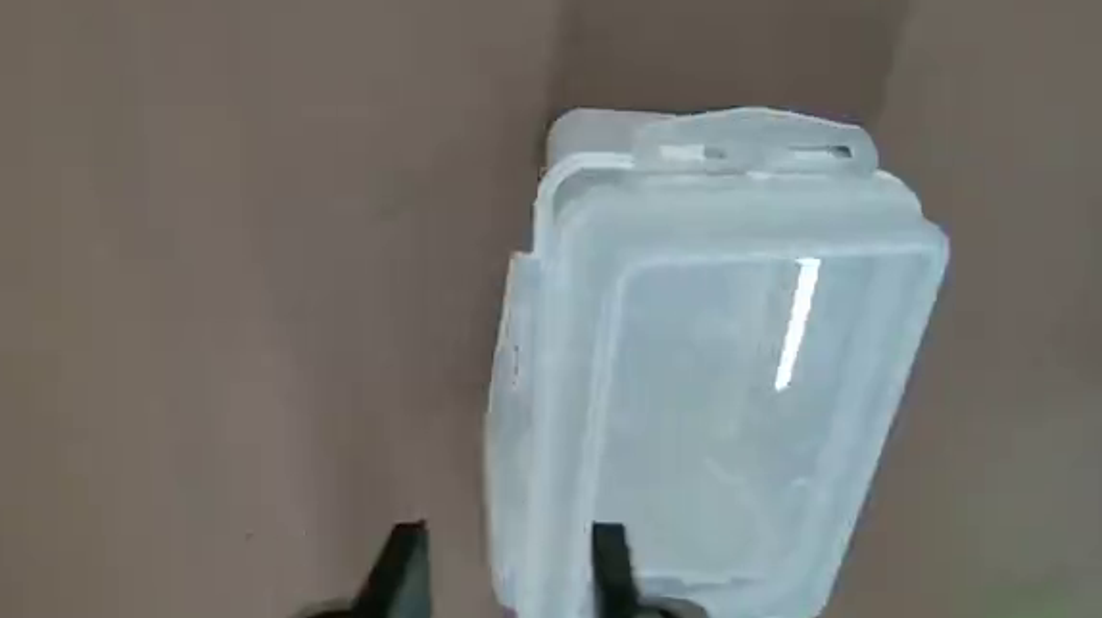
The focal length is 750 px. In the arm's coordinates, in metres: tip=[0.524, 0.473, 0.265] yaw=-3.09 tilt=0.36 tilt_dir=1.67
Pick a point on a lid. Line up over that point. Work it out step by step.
Lid: pixel (738, 281)
Going straight down, the gripper lands at: (526, 267)
Gap right in the image ≈ 0.107 m
Gap up in the image ≈ -0.050 m
Image right, in the arm's axes = (cos(yaw), sin(yaw)) = (cos(-3.09), sin(-3.09)) = (-0.999, -0.052)
Image up, in the arm's axes = (-sin(yaw), cos(yaw)) = (0.052, -0.999)
Move = gap right × image right + gap up × image up = 0.107 × (-0.999, -0.052) + (-0.050) × (0.052, -0.999) = (-0.109, 0.044) m
New position = tip + move = (0.524, 0.473) + (-0.109, 0.044) = (0.415, 0.517) m
Length of the move = √((-0.109)² + 0.044²) = 0.118 m
Lined up already (within 0.02 m)? 0.118 ≥ 0.02, so no
